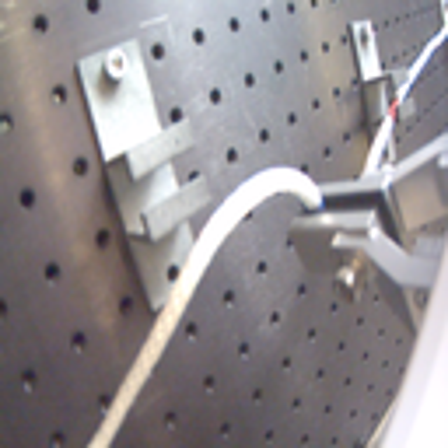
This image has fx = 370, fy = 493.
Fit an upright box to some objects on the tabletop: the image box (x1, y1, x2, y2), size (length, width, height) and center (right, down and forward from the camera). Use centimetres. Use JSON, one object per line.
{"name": "silver metal bracket", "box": [77, 42, 210, 312], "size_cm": [8.5, 2.9, 2.8], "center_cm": [-2.9, -1.6, 14.5]}

